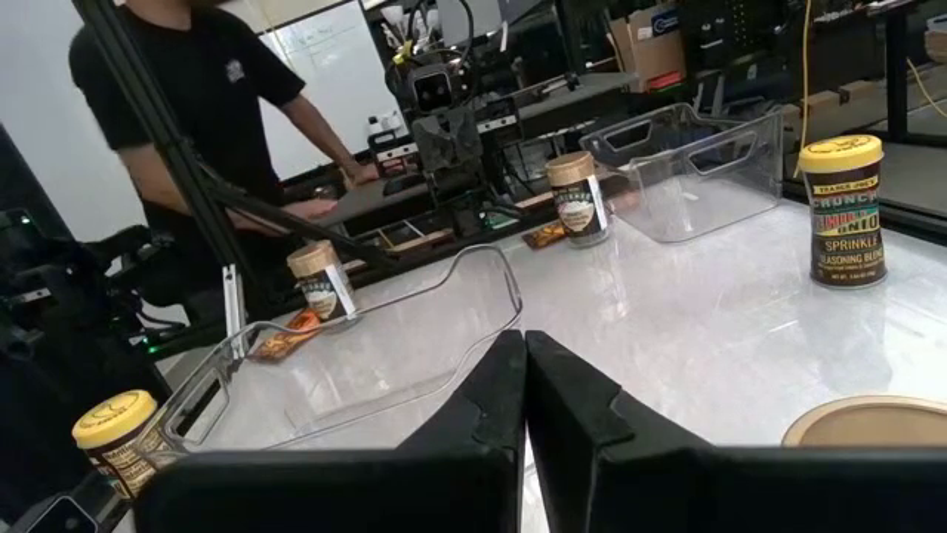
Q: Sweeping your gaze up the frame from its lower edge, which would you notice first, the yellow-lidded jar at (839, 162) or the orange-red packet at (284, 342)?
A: the orange-red packet
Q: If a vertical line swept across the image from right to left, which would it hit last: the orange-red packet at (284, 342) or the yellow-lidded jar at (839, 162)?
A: the orange-red packet
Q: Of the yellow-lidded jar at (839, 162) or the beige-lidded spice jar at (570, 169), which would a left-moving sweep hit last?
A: the beige-lidded spice jar
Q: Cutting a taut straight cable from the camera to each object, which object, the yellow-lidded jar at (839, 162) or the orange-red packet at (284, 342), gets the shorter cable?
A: the yellow-lidded jar
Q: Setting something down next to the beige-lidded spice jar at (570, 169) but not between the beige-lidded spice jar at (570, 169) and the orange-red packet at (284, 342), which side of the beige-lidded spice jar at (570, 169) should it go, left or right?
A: right
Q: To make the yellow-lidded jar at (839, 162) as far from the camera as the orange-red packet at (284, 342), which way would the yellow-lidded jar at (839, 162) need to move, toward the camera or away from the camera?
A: away from the camera
